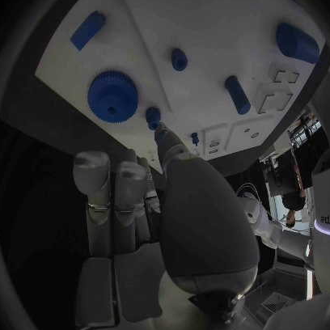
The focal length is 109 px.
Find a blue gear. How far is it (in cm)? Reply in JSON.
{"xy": [113, 95], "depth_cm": 9.2}
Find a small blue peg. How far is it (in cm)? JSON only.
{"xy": [152, 115], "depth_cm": 13.9}
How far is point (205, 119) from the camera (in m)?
0.180
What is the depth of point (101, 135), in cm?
16.9
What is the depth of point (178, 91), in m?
0.113
